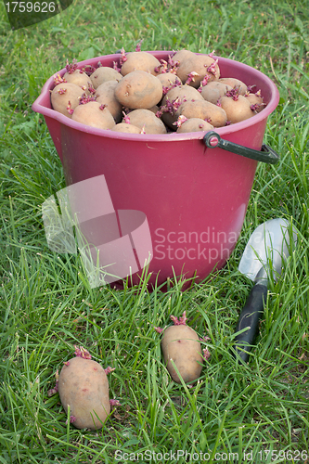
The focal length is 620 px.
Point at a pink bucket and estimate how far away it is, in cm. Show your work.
Position in the image: (173, 175)
Edge pixels: (32, 109), (246, 205)
Size in the image = sqrt((246 - 32)**2 + (205 - 109)**2) = 235 px
Physical size ~ 27.6 cm
Depth = focal length * physical size / size in the image = 620 * 27.6 / 235 = 72.8 cm
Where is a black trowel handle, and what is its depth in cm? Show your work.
Position in the image: (250, 320)
Edge pixels: (239, 361), (261, 284)
Size in the image = sqrt((261 - 239)**2 + (361 - 284)**2) = 80 px
Physical size ~ 9.8 cm
Depth = focal length * physical size / size in the image = 620 * 9.8 / 80 = 76.0 cm
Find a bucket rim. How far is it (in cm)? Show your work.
Position in the image: (156, 137)
Edge pixels: (32, 108), (276, 104)
Size in the image = sqrt((276 - 32)**2 + (108 - 104)**2) = 244 px
Physical size ~ 28.2 cm
Depth = focal length * physical size / size in the image = 620 * 28.2 / 244 = 71.7 cm
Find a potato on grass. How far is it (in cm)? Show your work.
Position in the image: (84, 391)
Edge pixels: (76, 347), (92, 429)
Size in the image = sqrt((92 - 76)**2 + (429 - 347)**2) = 84 px
Physical size ~ 9.0 cm
Depth = focal length * physical size / size in the image = 620 * 9.0 / 84 = 66.4 cm
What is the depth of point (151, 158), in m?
0.69
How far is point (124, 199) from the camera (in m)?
0.73
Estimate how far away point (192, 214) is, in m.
0.75
